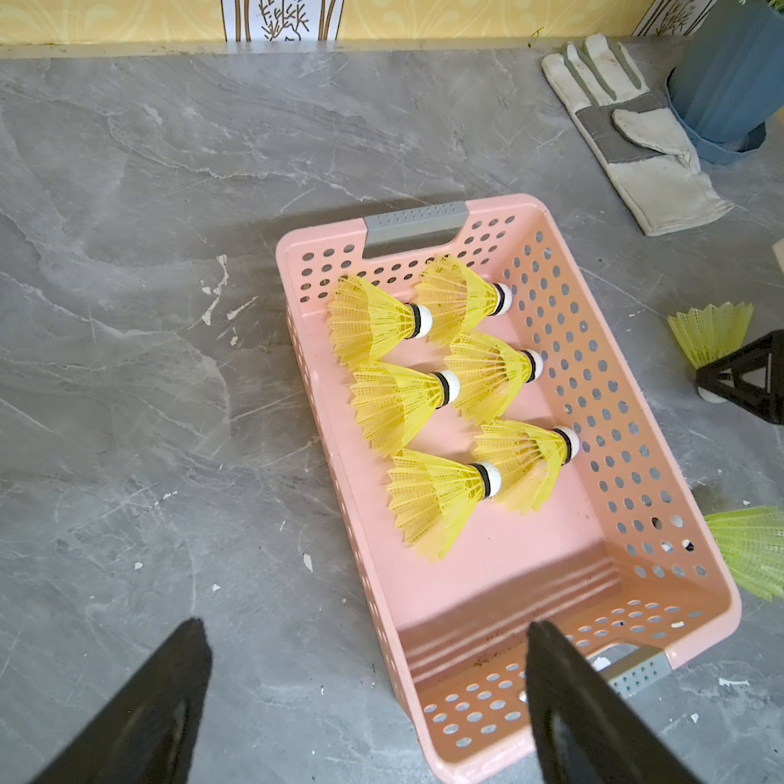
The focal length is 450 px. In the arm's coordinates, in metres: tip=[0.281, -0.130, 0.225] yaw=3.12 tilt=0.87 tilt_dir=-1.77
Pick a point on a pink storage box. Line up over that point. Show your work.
Pink storage box: at (608, 564)
Going straight down, the gripper lands at: (291, 603)
Gap right in the picture: about 0.240 m
Gap up in the picture: about 0.022 m
Picture right, in the arm's axes = (cos(yaw), sin(yaw)) = (cos(3.12), sin(3.12)) = (-1.000, 0.022)
Picture up, in the arm's axes = (-sin(yaw), cos(yaw)) = (-0.022, -1.000)
Move = gap right * picture right + gap up * picture up = 0.240 * (-1.000, 0.022) + 0.022 * (-0.022, -1.000) = (-0.240, -0.017) m
New position = tip + move = (0.281, -0.130) + (-0.240, -0.017) = (0.041, -0.147) m
Distance to move = sqrt((-0.240)^2 + (-0.017)^2) = 0.241 m
Lined up to begin with (within 0.02 m)? 0.241 >= 0.02, so no
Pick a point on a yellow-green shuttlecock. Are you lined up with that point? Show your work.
Yellow-green shuttlecock: at (752, 533)
Going straight down, the gripper lands at: (291, 603)
Gap right in the picture: about 0.350 m
Gap up in the picture: about 0.043 m
Picture right, in the arm's axes = (cos(yaw), sin(yaw)) = (cos(3.12), sin(3.12)) = (-1.000, 0.022)
Picture up, in the arm's axes = (-sin(yaw), cos(yaw)) = (-0.022, -1.000)
Move = gap right * picture right + gap up * picture up = 0.350 * (-1.000, 0.022) + 0.043 * (-0.022, -1.000) = (-0.351, -0.035) m
New position = tip + move = (0.281, -0.130) + (-0.351, -0.035) = (-0.070, -0.165) m
Distance to move = sqrt((-0.351)^2 + (-0.035)^2) = 0.353 m
Lined up (within 0.02 m)? 0.353 >= 0.02, so no
